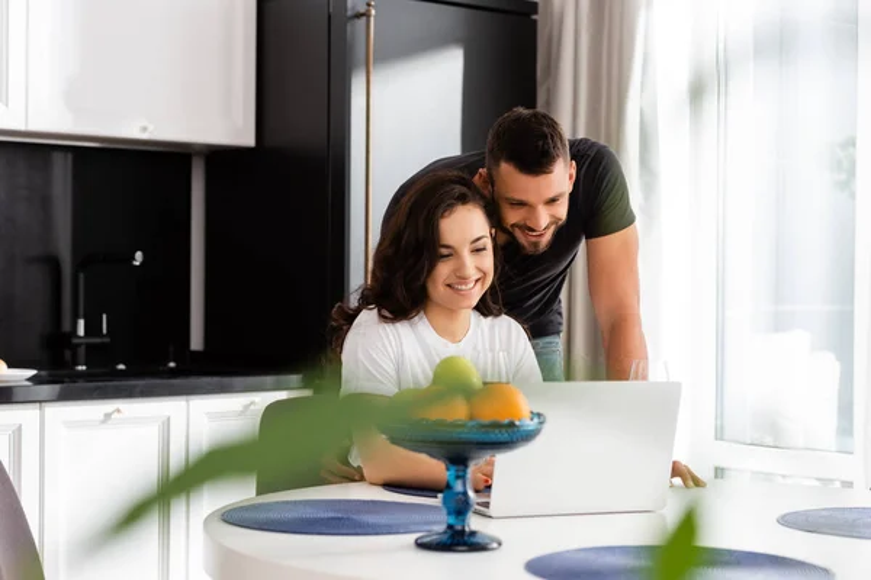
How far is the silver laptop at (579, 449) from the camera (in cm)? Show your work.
Edge pixels: (495, 457), (674, 451)
True size ≈ 29.7 cm
Apparent size = √((674 - 495)² + (457 - 451)²) = 179 px
Focal length ≈ 1860 px
Distance = focal length × true size / apparent size = 1860 × 29.7 / 179 = 308.6 cm
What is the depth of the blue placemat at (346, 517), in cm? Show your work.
Edge pixels: (220, 517), (445, 517)
True size ≈ 38.2 cm
Apparent size = 445 - 220 = 225 px
Distance = focal length × true size / apparent size = 1860 × 38.2 / 225 = 315.8 cm
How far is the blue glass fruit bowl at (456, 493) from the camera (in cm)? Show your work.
Edge pixels: (382, 429), (543, 429)
True size ≈ 23.9 cm
Apparent size = 543 - 382 = 161 px
Distance = focal length × true size / apparent size = 1860 × 23.9 / 161 = 276.1 cm
